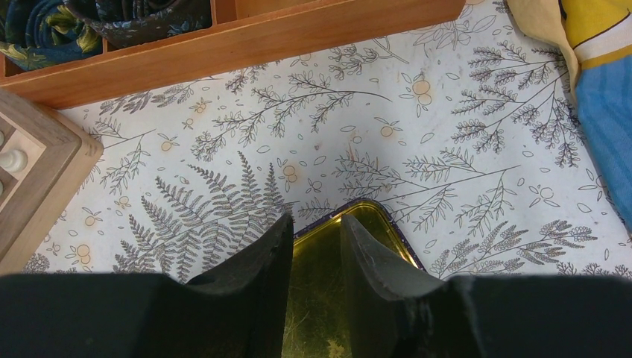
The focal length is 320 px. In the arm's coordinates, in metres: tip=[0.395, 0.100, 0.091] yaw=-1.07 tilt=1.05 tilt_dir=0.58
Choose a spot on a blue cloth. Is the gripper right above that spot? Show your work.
Blue cloth: pixel (604, 87)
Going straight down, the gripper lands at: (335, 228)
Gap right in the picture ≈ 0.176 m
Gap up in the picture ≈ 0.087 m
Picture right, in the arm's axes = (cos(yaw), sin(yaw)) = (cos(-1.07), sin(-1.07)) = (0.480, -0.877)
Picture up, in the arm's axes = (-sin(yaw), cos(yaw)) = (0.877, 0.480)
Move = gap right · picture right + gap up · picture up = 0.176 · (0.480, -0.877) + 0.087 · (0.877, 0.480) = (0.161, -0.113) m
Goal = tip + move = (0.395, 0.100) + (0.161, -0.113) = (0.556, -0.013) m
Length of the move = √(0.161² + (-0.113)²) = 0.197 m
Lined up (within 0.02 m)? 0.197 ≥ 0.02, so no
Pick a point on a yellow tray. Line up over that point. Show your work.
Yellow tray: pixel (317, 330)
Going straight down, the gripper lands at: (335, 228)
Gap right in the picture ≈ -0.014 m
Gap up in the picture ≈ -0.070 m
Picture right, in the arm's axes = (cos(yaw), sin(yaw)) = (cos(-1.07), sin(-1.07)) = (0.480, -0.877)
Picture up, in the arm's axes = (-sin(yaw), cos(yaw)) = (0.877, 0.480)
Move = gap right · picture right + gap up · picture up = -0.014 · (0.480, -0.877) + (-0.070) · (0.877, 0.480) = (-0.068, -0.021) m
Goal = tip + move = (0.395, 0.100) + (-0.068, -0.021) = (0.327, 0.079) m
Length of the move = √((-0.068)² + (-0.021)²) = 0.071 m
Already lined up (within 0.02 m)? 0.071 ≥ 0.02, so no
